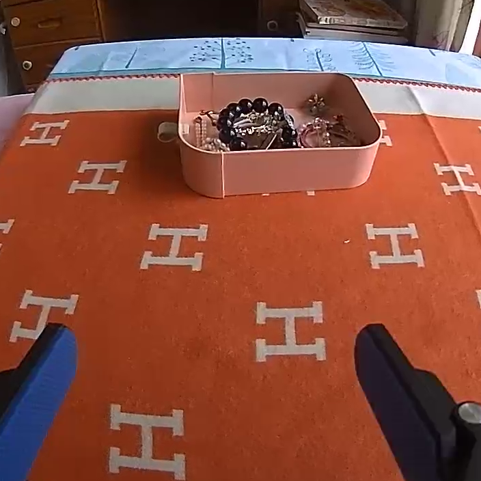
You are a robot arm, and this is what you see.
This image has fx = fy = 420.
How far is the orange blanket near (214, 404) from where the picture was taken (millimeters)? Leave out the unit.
239
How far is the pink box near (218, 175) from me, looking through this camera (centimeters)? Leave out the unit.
34.1
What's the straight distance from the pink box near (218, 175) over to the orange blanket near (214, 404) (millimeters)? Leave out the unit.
179
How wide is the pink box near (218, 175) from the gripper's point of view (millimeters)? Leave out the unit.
194
